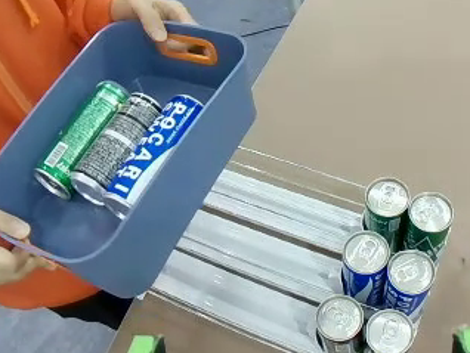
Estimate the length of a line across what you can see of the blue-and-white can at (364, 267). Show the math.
Physical size ≈ 4.6 cm
Opposite edges: (342, 264), (385, 271)
Size in pixels = √((385 - 342)² + (271 - 264)²) = 44 px
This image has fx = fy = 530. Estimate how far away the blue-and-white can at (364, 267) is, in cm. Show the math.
Distance from the camera = focal length · physical size / size in pixels = 530 · 4.6 / 44 = 55.4 cm
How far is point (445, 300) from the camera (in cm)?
67.8
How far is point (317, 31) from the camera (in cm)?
95.9
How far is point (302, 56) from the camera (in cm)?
92.6
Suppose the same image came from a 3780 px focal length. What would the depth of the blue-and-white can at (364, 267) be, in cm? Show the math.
Distance from the camera = focal length · physical size / size in pixels = 3780 · 4.6 / 44 = 395.2 cm
